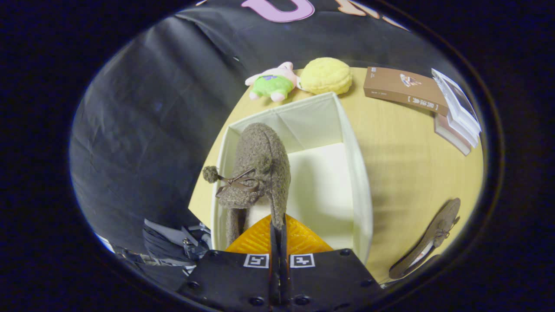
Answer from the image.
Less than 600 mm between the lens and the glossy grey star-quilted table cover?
Not in this picture
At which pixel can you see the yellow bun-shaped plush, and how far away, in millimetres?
326,76, 310 mm
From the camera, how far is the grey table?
Not visible
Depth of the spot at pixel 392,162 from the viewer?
About 239 mm
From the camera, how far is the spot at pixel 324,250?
About 77 mm
